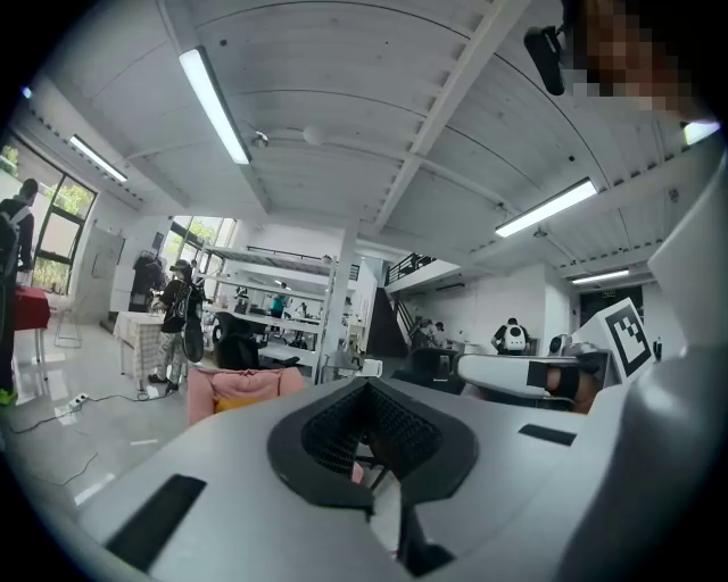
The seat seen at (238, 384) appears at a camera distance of 71 cm.
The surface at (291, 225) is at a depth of 284 cm.
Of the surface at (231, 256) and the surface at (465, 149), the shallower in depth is the surface at (465, 149).
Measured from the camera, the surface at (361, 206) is 246 cm away.
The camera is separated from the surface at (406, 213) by 244 cm.
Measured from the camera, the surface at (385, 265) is 815 cm away.
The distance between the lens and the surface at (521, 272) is 318 cm.
